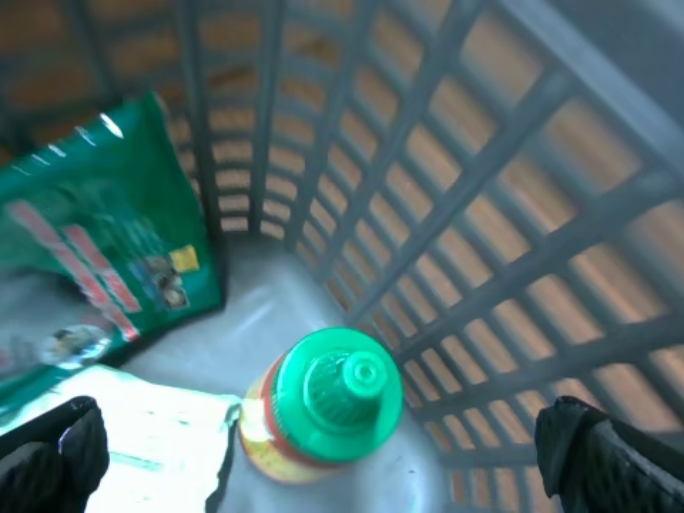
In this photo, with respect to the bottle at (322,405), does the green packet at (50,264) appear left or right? left
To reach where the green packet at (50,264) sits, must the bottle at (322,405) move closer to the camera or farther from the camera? farther
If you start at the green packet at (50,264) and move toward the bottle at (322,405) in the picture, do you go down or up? down
